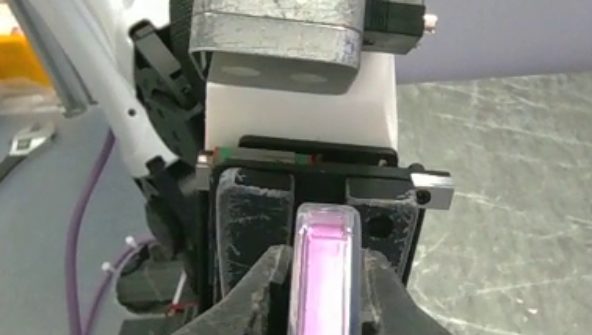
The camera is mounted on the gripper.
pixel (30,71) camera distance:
882 mm
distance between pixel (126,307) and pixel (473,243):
305 mm
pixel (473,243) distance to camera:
577 mm
